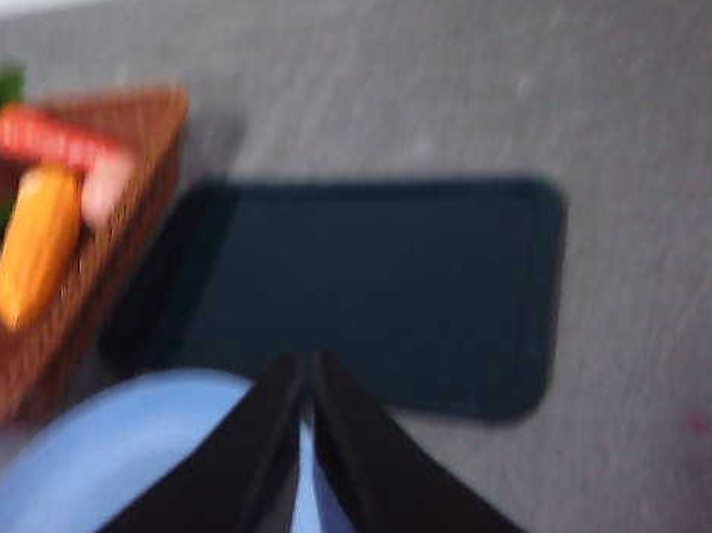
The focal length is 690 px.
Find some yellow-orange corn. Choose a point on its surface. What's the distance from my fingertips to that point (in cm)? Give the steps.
Where the fingertips would meet: pixel (308, 369), depth ≈ 12.3 cm
Yellow-orange corn: pixel (43, 227), depth ≈ 46.8 cm
Ahead = object depth − fingertip depth = 46.8 − 12.3 = 34.5 cm
Right of the fingertips ≈ -17.6 cm
Down from the fingertips ≈ -1.3 cm
Total distance = √(ahead² + right² + down²) = √(34.5² + (-17.6)² + (-1.3)²) = 38.8 cm
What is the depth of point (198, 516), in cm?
7.1
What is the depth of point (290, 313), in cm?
41.4
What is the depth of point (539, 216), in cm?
40.2
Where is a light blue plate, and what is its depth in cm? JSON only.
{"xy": [115, 443], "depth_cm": 37.3}
